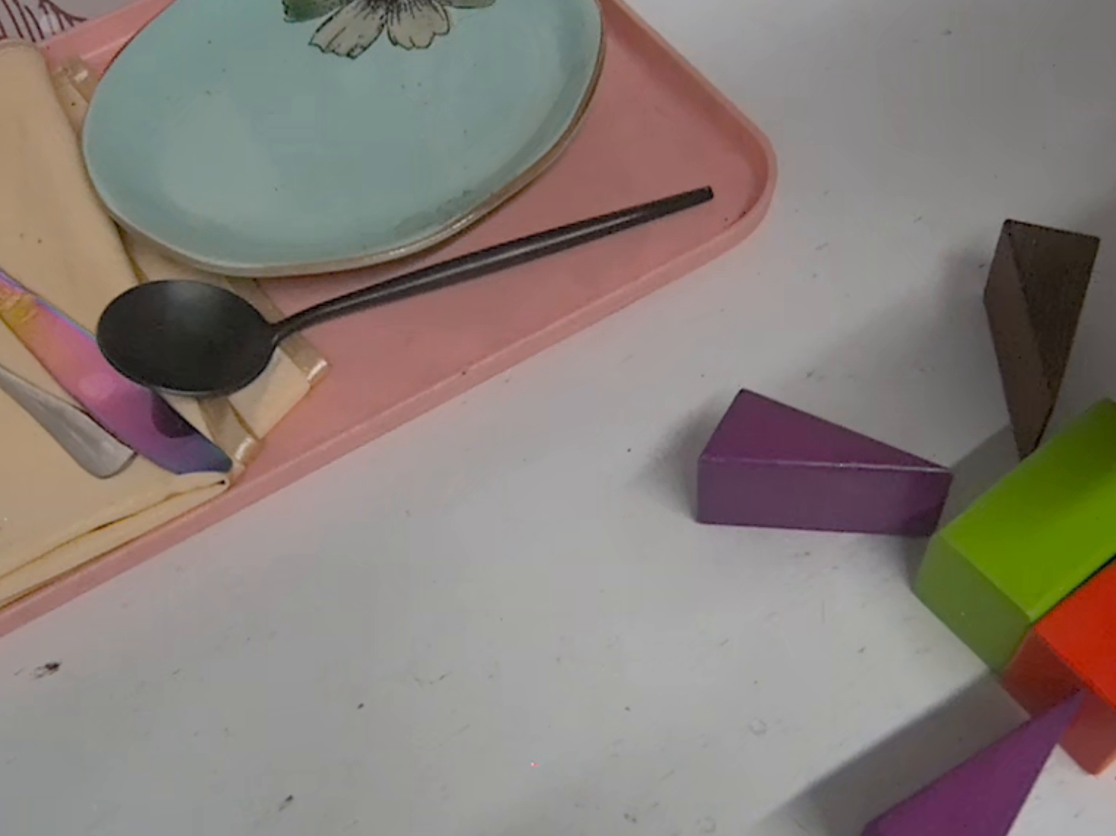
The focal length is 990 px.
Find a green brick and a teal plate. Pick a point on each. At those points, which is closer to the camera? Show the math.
Green brick: pixel (1100, 483), depth ~ 23.9 cm
Teal plate: pixel (359, 87), depth ~ 39.1 cm
Compare the depths: 23.9 < 39.1
Answer: green brick
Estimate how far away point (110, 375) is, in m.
0.329
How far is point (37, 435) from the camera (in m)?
0.323
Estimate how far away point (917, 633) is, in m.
0.257
